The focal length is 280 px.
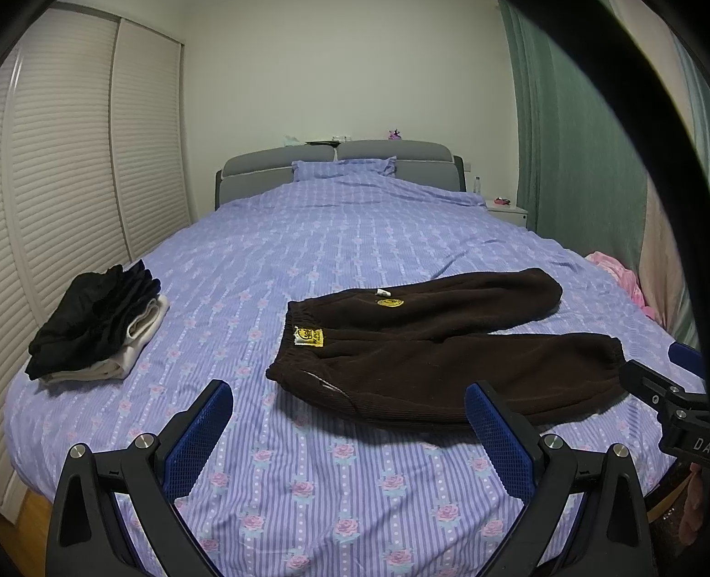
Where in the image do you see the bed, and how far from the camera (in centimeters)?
[352,517], 20.2 centimeters

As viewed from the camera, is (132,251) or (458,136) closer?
(132,251)

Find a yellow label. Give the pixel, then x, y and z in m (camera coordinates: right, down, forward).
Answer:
(309, 337), at (-0.061, 0.065, 0.369)

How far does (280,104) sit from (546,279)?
7.342ft

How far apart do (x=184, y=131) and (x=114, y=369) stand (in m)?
2.424

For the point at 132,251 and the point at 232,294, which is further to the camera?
the point at 132,251

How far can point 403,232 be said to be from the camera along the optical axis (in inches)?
35.33

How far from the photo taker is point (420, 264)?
0.682 metres

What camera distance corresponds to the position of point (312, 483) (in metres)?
0.243

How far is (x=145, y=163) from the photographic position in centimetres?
148.2

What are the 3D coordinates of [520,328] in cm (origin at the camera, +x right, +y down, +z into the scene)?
(29.4, 6.7, 43.3)

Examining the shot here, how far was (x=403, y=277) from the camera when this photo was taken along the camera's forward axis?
61.3 cm

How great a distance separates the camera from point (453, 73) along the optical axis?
169.0cm

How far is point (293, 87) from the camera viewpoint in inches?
71.02

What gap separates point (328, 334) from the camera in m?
0.387

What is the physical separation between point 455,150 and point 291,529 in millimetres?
2442

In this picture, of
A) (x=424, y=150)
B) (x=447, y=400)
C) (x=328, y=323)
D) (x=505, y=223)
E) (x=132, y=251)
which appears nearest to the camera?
(x=447, y=400)

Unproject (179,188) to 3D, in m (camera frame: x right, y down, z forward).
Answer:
(-1.491, -0.876, 1.965)

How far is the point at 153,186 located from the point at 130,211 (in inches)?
12.74
